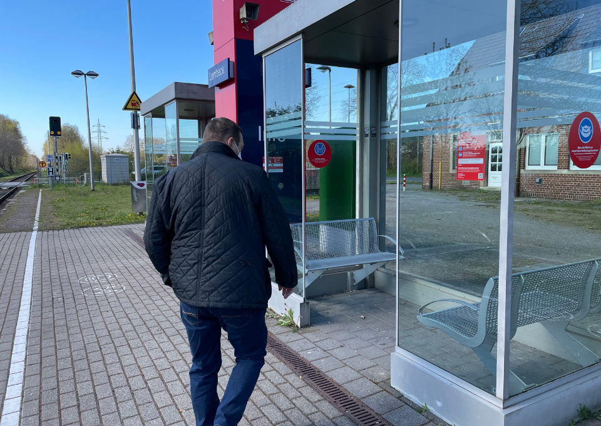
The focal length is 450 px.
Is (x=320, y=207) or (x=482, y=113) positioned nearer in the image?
(x=482, y=113)

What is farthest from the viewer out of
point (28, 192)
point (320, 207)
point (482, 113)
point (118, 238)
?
point (28, 192)

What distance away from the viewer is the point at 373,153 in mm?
5766

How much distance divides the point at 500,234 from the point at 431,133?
3.36ft

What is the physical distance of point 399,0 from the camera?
3484 mm

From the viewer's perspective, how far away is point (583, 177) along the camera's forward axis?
293cm

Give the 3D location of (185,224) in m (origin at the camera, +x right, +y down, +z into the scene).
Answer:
(-0.61, 0.06, 2.39)

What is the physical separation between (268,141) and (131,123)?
29.9 ft

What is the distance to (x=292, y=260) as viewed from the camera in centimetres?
252

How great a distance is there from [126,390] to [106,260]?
5.38 metres

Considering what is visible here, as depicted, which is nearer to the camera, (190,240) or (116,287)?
(190,240)

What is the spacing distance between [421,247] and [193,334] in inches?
78.1

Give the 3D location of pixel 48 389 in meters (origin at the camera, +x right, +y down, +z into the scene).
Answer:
(-1.92, 1.35, 3.45)

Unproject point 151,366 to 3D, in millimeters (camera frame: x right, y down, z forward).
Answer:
(-1255, 1292, 3824)

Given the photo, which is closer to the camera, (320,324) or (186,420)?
(186,420)

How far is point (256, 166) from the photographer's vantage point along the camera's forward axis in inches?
97.1

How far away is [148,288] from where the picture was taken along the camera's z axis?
640cm

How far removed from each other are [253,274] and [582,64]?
2434 millimetres

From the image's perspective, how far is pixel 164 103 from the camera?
32.3ft

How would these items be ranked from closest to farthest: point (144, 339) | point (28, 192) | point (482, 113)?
1. point (482, 113)
2. point (144, 339)
3. point (28, 192)

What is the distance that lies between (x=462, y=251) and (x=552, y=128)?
1122 mm

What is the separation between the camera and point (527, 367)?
277 cm

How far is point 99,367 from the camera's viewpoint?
3.83 meters
